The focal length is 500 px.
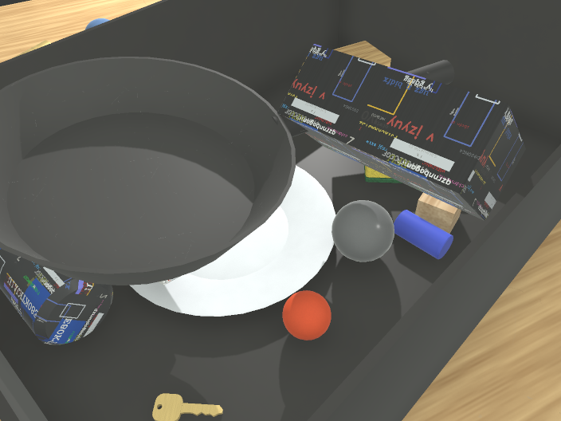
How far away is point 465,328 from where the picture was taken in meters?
0.382

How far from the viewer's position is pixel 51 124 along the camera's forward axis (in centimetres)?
41.5

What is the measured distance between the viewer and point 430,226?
0.470 m

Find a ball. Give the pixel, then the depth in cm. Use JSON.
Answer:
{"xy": [362, 230], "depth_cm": 43.3}

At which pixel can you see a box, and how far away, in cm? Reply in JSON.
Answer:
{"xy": [408, 127], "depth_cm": 34.6}

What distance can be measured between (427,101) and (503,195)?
24.0cm

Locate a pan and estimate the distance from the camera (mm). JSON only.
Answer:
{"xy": [126, 167], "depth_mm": 401}

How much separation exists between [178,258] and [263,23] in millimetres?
392

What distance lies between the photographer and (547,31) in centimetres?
54.3

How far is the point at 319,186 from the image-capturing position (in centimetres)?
52.6

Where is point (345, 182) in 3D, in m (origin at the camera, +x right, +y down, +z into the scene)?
(0.072, -0.030, 0.553)

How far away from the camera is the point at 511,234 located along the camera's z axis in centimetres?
32.1

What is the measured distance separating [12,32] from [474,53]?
0.752 meters

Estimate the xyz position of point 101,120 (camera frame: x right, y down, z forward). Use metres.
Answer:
(-0.158, -0.080, 0.438)

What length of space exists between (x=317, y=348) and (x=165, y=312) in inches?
5.38

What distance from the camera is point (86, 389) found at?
1.284ft

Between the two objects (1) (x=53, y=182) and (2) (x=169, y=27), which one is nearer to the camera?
(1) (x=53, y=182)

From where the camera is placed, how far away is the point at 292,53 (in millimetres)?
696

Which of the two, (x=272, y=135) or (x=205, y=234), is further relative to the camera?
(x=272, y=135)
